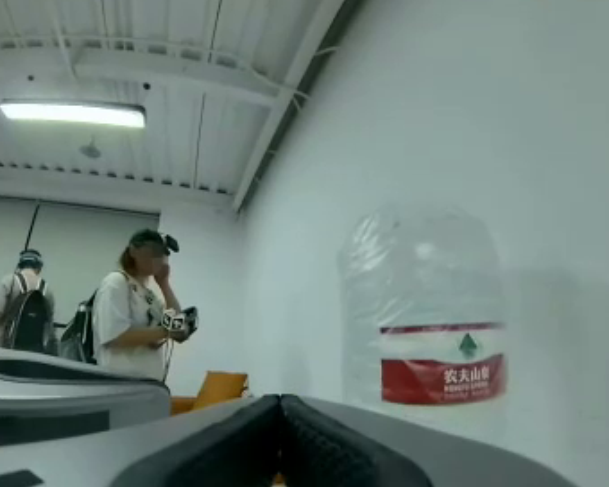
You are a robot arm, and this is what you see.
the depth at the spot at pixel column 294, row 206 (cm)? 167.4 cm.
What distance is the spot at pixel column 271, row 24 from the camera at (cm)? 140.0 cm.
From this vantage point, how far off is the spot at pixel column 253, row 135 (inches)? 93.1 in.
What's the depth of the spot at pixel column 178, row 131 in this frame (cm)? 224.5 cm.
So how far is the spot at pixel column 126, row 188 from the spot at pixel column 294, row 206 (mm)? 2470 mm.
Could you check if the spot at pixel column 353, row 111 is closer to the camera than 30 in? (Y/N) N.
